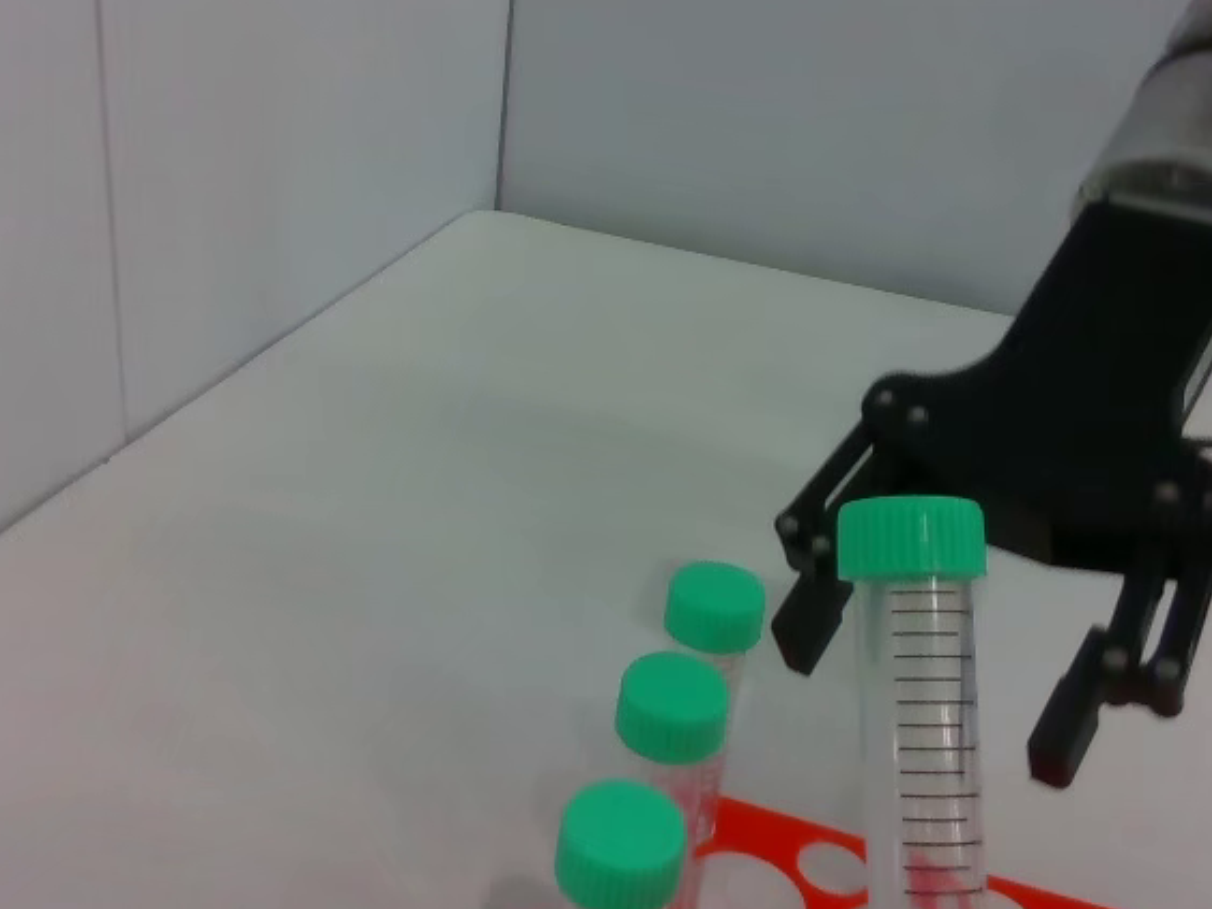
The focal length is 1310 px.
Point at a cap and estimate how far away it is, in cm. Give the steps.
Pixel: (619, 847)
Edges: (560, 839), (683, 861)
Apparent span = √((683 − 560)² + (861 − 839)²) = 125 px
True span ≈ 2.0 cm
Distance from the camera = focal length × true span ÷ apparent span = 1310 × 2.0 ÷ 125 = 21.0 cm
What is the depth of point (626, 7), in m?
0.756
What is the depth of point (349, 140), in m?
0.625
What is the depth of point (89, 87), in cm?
44.0
